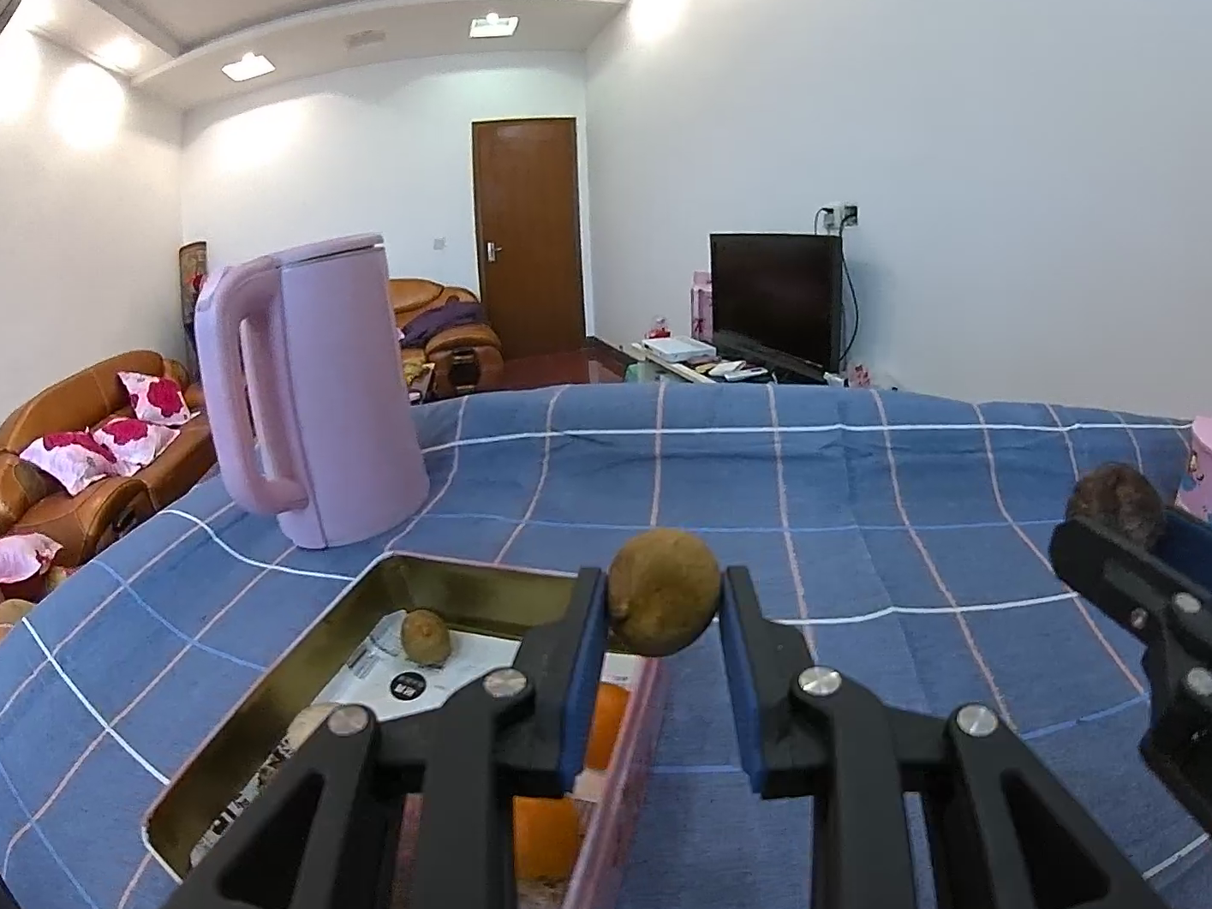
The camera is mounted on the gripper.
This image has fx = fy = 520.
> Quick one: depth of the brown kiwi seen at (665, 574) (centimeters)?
10.8 cm.
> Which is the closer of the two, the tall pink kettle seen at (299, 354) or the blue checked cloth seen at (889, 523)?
The tall pink kettle.
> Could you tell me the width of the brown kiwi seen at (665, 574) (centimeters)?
2.4 cm.
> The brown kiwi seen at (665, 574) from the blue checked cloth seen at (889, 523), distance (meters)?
0.276 m.
